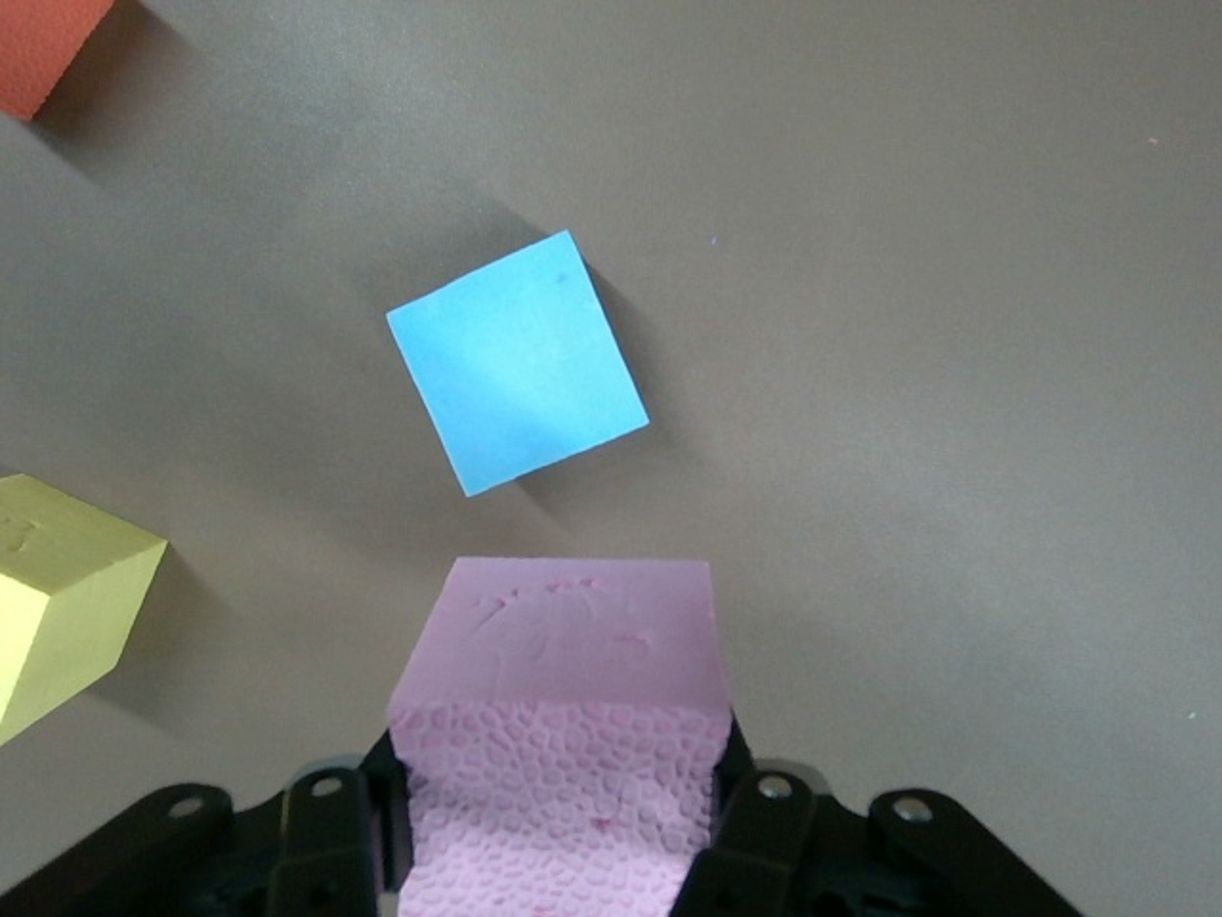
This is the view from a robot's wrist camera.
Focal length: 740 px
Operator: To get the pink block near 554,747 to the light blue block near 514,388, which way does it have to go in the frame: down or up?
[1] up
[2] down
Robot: 1
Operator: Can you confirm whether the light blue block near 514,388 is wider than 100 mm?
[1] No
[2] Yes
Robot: 1
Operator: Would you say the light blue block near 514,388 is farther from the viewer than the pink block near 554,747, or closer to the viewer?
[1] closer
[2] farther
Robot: 2
